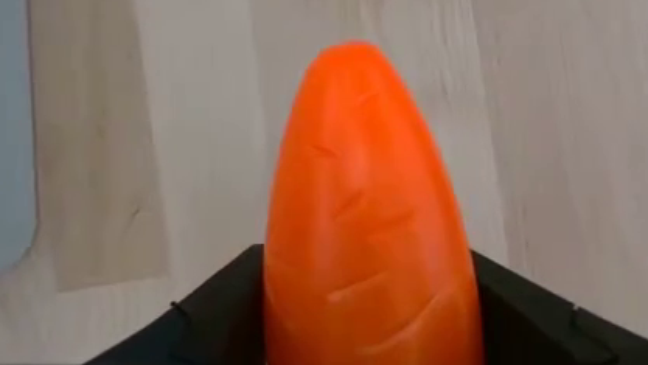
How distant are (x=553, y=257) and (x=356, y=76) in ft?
0.562

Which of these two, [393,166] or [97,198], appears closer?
[393,166]

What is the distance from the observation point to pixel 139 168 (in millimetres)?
215

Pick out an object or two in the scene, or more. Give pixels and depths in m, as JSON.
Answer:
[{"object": "orange carrot", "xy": [372, 252], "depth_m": 0.082}]

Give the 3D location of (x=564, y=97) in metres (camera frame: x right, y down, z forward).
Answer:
(0.107, -0.038, 0.226)

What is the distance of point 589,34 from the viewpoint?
8.93 inches

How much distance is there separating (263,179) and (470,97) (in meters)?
0.098

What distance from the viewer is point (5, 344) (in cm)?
21.0

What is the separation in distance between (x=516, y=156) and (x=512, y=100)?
2.5 cm

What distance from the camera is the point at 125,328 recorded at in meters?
0.214

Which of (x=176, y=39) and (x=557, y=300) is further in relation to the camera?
(x=176, y=39)

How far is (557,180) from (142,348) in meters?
0.207

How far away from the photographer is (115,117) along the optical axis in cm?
21.5

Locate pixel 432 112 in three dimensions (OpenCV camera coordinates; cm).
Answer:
(4.8, -3.1, 22.2)

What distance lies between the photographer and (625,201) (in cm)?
22.6

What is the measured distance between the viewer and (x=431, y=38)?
223 millimetres

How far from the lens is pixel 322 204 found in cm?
8.5
